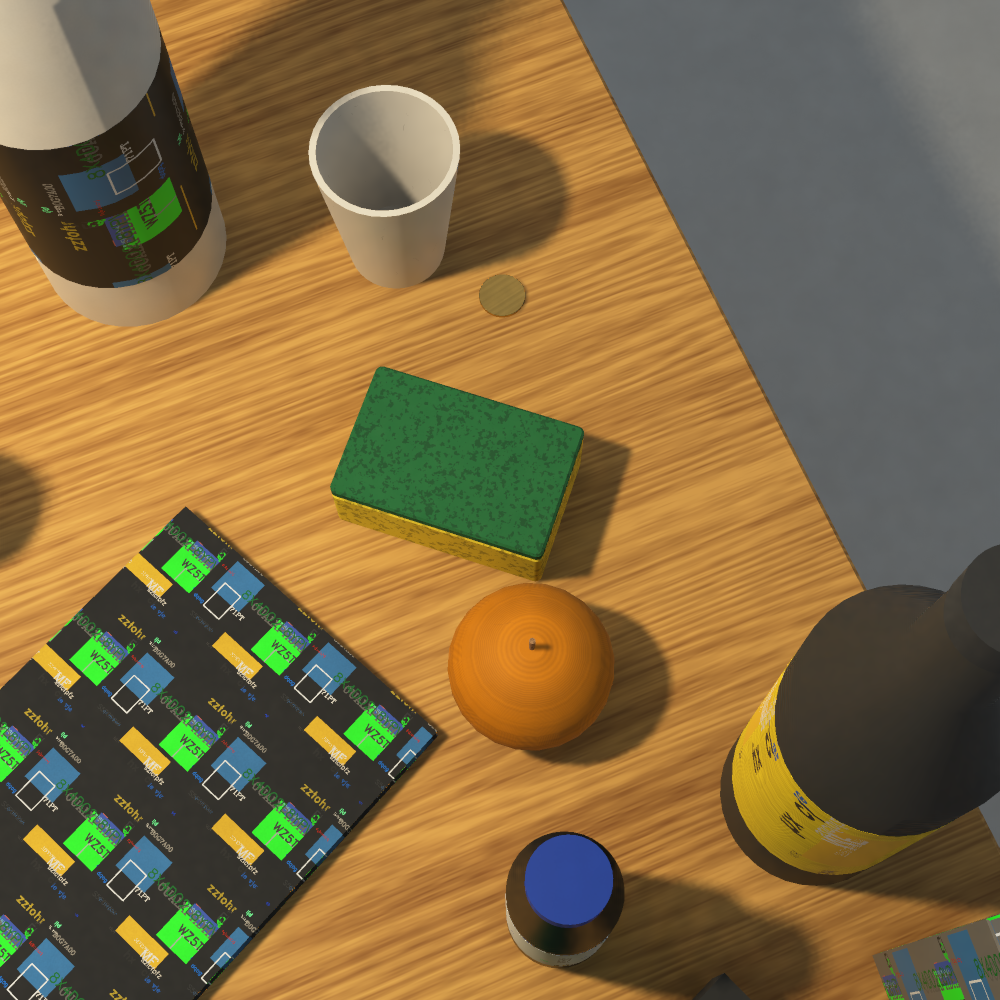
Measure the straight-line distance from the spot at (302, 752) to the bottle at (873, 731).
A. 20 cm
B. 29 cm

B

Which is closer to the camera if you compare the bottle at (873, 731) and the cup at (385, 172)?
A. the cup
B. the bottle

B

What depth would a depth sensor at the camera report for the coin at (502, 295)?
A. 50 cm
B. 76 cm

B

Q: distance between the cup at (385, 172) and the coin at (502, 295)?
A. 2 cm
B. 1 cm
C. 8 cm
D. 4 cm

C

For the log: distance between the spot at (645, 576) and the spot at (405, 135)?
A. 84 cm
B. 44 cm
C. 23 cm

C

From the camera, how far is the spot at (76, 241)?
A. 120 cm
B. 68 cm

B

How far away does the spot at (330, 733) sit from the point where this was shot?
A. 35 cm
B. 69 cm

B

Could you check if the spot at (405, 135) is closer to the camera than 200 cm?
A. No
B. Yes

B

